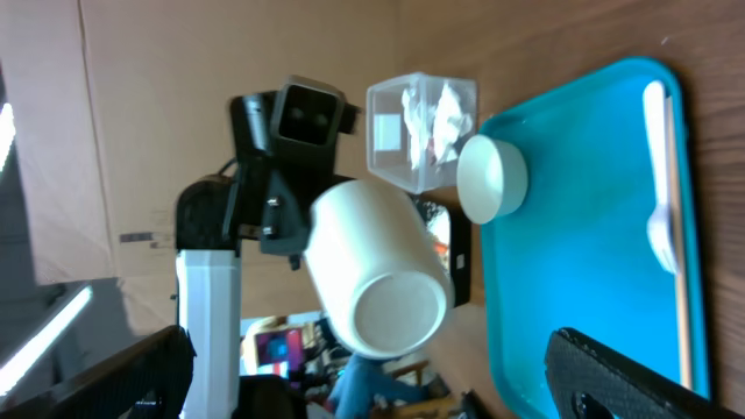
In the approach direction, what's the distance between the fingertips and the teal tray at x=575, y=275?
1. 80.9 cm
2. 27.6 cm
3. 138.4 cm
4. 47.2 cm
2
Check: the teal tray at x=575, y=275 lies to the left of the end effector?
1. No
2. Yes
1
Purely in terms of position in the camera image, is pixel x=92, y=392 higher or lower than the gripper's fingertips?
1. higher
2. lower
2
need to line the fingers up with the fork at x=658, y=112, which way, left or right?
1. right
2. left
1
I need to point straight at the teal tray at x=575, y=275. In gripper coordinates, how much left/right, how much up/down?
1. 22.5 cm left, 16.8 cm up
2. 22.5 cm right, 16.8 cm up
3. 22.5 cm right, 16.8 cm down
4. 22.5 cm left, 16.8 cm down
3
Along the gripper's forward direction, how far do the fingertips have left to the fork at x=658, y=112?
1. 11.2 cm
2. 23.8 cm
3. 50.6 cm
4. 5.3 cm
2
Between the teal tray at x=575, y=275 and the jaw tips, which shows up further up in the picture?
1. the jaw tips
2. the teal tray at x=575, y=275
2
